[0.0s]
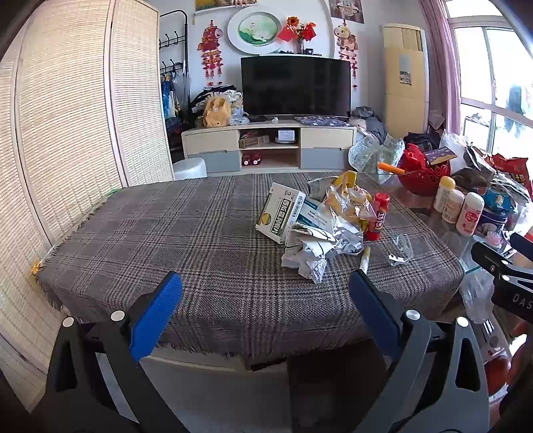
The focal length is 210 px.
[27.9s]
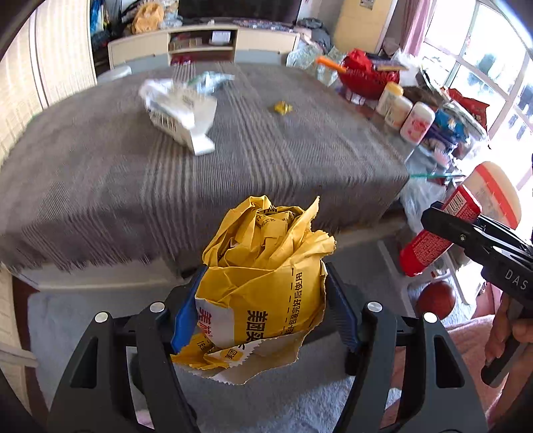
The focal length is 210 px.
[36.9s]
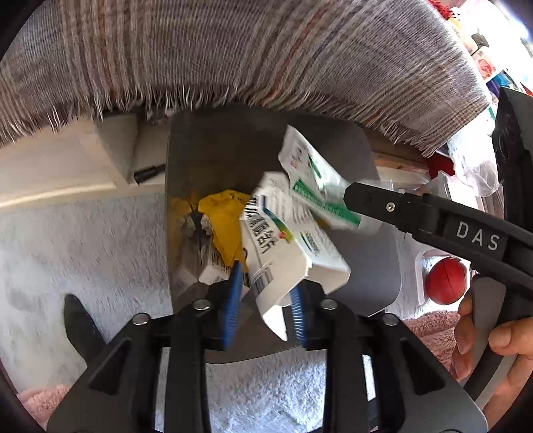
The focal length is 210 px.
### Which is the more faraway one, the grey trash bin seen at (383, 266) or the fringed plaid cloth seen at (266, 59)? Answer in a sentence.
The grey trash bin is further away.

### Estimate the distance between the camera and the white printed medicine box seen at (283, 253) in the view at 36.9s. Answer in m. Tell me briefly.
Looks like 0.100 metres.

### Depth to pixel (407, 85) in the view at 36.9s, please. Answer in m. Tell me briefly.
Looks like 0.125 metres.

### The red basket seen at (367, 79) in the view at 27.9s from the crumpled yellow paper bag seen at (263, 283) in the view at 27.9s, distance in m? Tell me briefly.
Roughly 0.610 metres.

